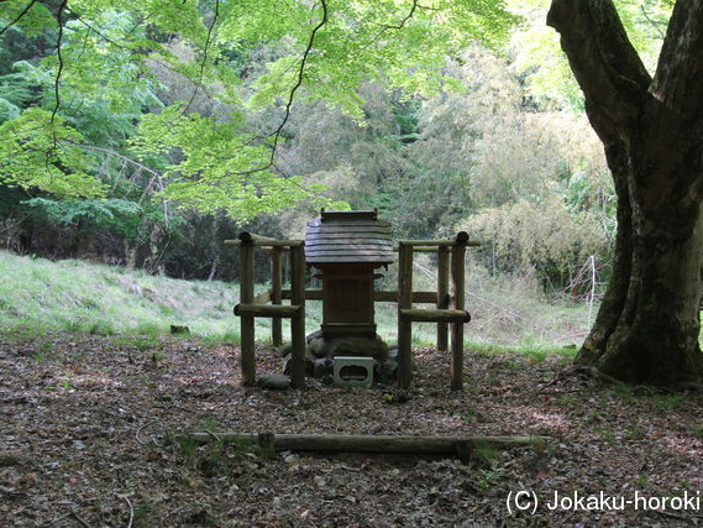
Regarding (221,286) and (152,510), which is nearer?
(152,510)

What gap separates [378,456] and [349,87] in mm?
5149

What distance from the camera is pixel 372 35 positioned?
7450 mm

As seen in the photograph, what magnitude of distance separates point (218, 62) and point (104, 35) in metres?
1.62

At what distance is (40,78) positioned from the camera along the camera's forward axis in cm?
953

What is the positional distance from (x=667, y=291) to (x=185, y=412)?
4427mm

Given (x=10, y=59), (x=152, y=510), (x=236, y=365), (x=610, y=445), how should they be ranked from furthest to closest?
(x=10, y=59), (x=236, y=365), (x=610, y=445), (x=152, y=510)

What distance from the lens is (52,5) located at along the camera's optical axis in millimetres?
13908

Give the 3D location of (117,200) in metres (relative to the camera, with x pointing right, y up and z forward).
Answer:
(-6.13, 1.65, 15.07)

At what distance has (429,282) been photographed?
15.8m

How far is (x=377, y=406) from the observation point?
5.28 metres

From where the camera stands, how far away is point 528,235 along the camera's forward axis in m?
14.7

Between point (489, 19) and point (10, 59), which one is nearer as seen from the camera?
point (489, 19)

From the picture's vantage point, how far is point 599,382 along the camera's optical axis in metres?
5.51

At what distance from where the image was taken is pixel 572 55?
5.62m

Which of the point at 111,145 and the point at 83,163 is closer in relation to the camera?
the point at 83,163

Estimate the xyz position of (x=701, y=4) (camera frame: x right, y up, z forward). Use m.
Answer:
(2.85, 2.11, 4.75)

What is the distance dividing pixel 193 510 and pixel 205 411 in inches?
69.3

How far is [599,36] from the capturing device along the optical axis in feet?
18.3

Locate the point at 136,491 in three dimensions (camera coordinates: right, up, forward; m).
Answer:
(-1.23, -1.30, 3.29)

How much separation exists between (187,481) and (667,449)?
323 centimetres

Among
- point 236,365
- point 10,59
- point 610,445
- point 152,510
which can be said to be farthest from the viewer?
point 10,59

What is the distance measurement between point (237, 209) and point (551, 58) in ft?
21.8
